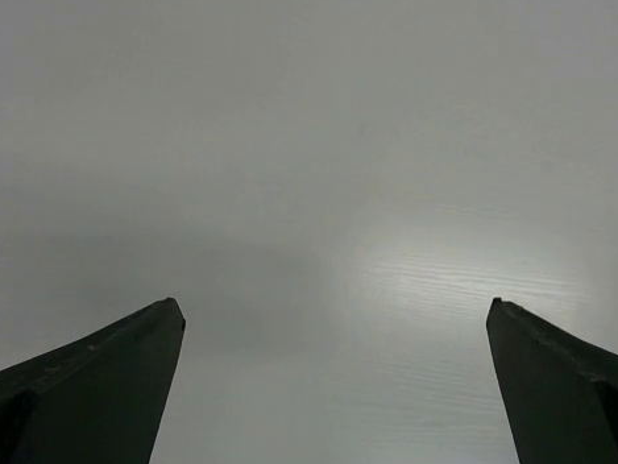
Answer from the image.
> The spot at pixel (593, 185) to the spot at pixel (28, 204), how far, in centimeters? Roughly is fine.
about 44 cm
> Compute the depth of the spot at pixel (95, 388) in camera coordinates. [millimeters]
about 103 mm
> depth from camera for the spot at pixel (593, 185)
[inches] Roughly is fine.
about 16 in
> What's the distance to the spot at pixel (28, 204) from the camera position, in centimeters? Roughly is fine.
about 40 cm
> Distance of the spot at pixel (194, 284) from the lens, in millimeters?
about 397 mm
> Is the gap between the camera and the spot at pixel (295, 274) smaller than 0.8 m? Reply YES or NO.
YES
